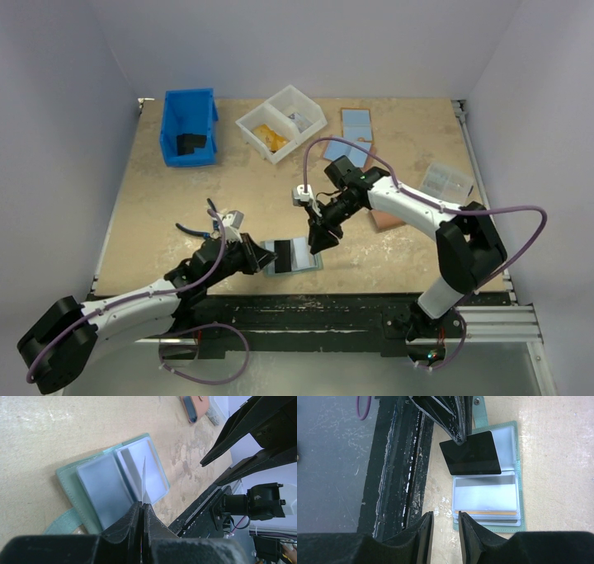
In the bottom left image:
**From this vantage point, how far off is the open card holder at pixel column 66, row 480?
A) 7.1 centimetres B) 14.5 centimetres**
B

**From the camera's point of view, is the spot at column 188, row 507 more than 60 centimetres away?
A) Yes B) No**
B

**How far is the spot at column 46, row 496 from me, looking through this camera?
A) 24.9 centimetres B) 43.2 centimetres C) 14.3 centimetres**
C

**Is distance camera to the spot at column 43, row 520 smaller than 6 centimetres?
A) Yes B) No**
B

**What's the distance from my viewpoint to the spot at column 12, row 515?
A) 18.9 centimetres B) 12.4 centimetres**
B

